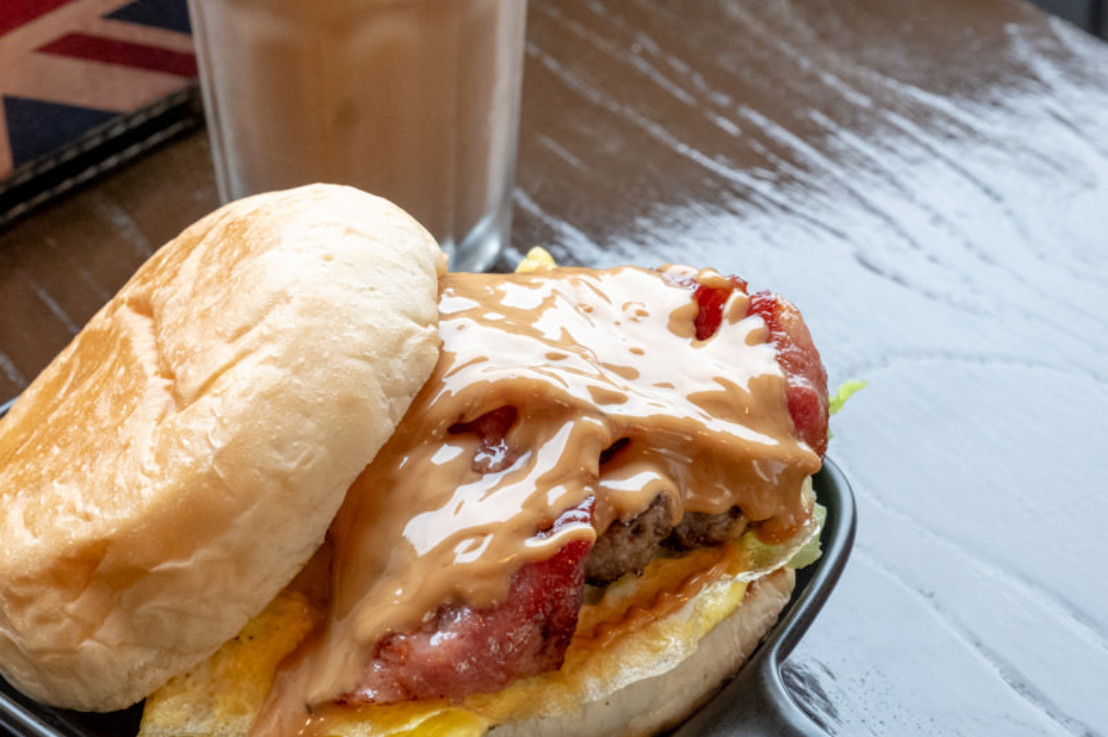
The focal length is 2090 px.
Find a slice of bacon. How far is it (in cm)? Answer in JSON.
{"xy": [560, 579], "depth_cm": 37.3}
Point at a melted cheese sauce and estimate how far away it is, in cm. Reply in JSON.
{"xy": [557, 461], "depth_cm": 37.9}
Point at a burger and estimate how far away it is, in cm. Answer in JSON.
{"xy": [397, 500], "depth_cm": 38.1}
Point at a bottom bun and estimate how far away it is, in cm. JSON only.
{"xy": [596, 716], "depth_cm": 38.4}
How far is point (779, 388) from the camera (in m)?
0.399
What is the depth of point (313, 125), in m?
0.509
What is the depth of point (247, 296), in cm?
38.3
